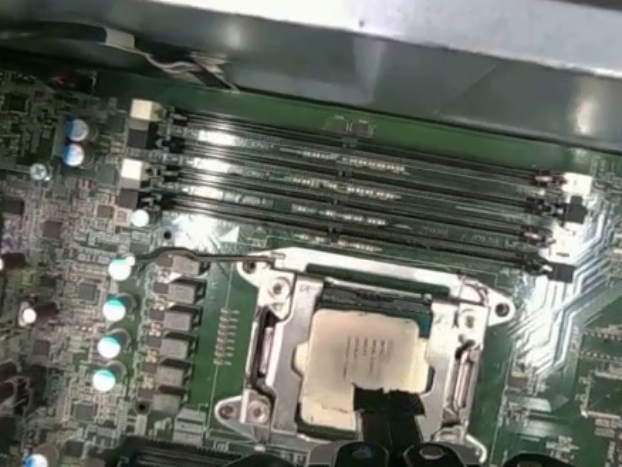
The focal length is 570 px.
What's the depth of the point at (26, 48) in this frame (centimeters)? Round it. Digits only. 20
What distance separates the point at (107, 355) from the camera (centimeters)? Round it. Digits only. 21
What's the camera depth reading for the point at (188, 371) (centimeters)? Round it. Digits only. 22
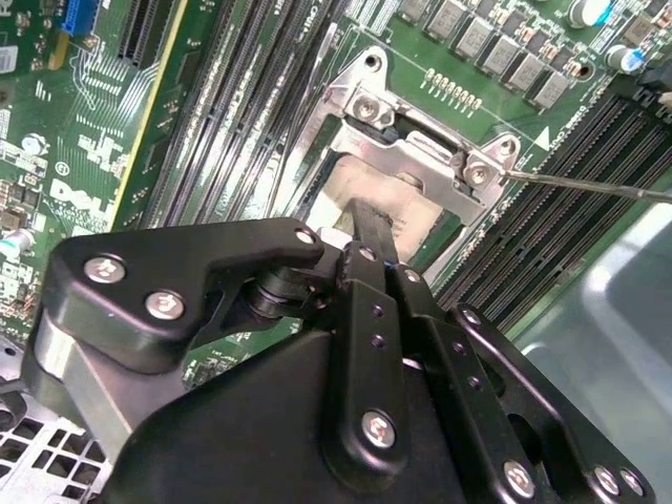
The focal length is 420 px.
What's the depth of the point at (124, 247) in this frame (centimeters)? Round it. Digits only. 8
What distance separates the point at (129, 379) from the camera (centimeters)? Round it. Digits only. 7
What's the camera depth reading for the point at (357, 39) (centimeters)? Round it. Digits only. 13
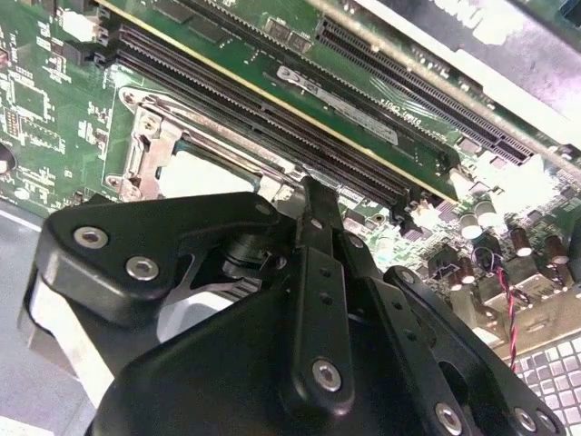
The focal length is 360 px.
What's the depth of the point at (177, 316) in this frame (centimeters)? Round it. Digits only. 24
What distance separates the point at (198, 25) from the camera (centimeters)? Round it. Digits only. 12
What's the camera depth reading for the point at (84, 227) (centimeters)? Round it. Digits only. 7
